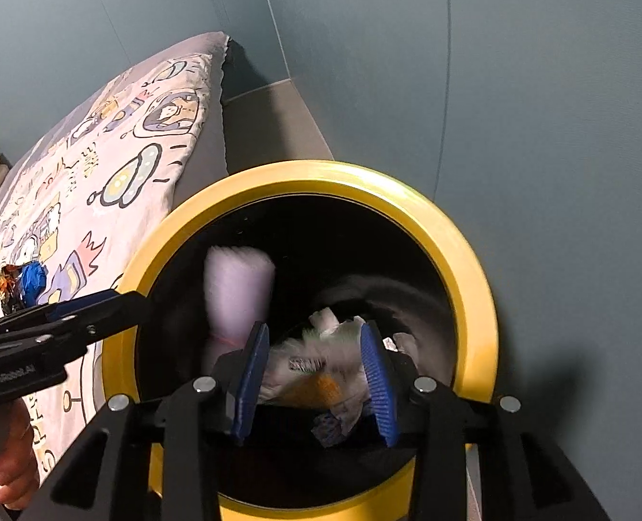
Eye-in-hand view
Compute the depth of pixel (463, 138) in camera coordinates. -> 24.0 cm.
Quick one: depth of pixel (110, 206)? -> 38.1 cm.
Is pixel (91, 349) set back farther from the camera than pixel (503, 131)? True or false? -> True.
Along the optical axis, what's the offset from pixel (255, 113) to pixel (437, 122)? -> -107.7 cm.
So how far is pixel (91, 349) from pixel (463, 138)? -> 45.6 cm.
